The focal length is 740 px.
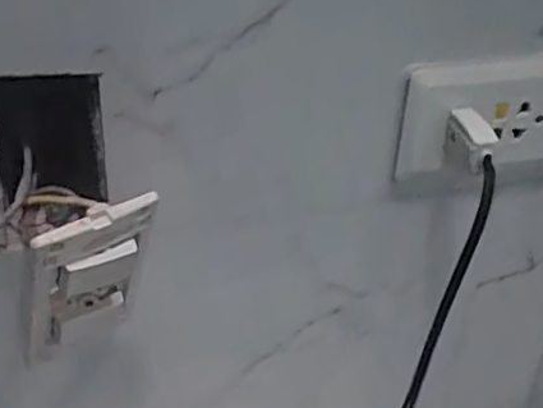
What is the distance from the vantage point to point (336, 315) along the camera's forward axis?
0.491 meters

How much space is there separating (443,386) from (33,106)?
374mm

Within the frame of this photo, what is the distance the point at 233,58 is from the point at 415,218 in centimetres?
16.1

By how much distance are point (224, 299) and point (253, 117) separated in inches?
4.63

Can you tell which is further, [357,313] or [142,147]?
[357,313]

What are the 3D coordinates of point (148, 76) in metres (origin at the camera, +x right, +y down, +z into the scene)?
(-0.060, -0.062, 0.359)

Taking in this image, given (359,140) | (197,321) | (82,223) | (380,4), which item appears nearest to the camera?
(82,223)

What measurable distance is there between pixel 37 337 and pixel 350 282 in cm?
19.7

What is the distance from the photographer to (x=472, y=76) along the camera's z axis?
0.403m

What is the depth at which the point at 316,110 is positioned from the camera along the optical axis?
40.2cm

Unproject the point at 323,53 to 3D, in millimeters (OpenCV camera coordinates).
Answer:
(27, -79, 385)

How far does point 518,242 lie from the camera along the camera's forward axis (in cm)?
48.8

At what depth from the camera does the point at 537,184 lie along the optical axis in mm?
466

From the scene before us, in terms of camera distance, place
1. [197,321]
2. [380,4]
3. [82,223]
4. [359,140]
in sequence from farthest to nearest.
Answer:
[197,321] > [359,140] > [380,4] > [82,223]

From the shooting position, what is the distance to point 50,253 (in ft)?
1.076

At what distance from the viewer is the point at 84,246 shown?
33.3 cm

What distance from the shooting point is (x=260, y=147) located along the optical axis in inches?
16.01

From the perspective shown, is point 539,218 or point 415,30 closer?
point 415,30

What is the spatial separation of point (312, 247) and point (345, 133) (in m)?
0.074

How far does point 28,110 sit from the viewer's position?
359 mm

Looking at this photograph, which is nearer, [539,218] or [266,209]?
[266,209]

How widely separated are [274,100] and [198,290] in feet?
0.401

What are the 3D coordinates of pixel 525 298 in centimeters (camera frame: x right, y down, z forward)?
(18.0, 6.7, 52.1)
